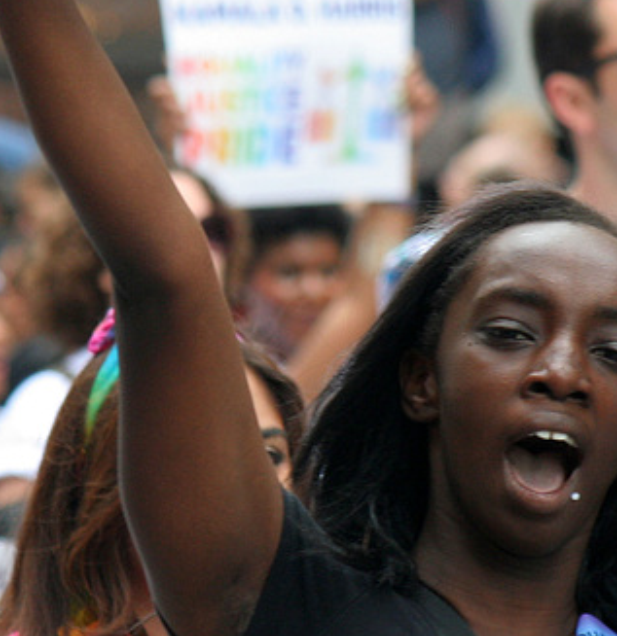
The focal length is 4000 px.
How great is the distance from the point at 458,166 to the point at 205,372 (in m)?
8.24

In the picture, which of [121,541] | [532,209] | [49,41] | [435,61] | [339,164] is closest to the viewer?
[49,41]

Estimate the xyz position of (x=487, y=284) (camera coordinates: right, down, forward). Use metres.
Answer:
(0.20, -0.04, 4.47)

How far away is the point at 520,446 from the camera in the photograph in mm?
4331

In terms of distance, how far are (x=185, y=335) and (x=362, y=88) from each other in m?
8.32

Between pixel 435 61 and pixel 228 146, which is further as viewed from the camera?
pixel 435 61

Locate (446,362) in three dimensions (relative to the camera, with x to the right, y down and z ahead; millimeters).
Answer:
(154, 50, 4466)

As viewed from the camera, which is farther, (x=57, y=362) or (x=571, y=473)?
(x=57, y=362)

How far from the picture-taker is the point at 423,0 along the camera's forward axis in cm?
1893

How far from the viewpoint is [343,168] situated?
12.3 metres

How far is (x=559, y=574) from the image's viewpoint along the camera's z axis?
178 inches

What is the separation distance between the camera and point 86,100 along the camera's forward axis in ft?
13.2

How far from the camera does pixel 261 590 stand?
13.7 ft

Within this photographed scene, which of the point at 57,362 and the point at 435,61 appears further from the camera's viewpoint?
the point at 435,61

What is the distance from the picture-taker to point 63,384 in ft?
31.1

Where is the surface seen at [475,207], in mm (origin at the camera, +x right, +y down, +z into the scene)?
(199, -132, 4758)

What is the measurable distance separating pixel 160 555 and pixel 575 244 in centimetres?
69

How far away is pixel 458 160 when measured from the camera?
1250 cm

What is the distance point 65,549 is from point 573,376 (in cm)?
174

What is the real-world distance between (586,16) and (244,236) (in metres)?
1.06

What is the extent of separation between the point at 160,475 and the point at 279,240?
9.22 m

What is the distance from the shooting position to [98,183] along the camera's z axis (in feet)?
13.1

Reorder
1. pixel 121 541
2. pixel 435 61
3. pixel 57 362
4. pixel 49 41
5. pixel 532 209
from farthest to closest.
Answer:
1. pixel 435 61
2. pixel 57 362
3. pixel 121 541
4. pixel 532 209
5. pixel 49 41
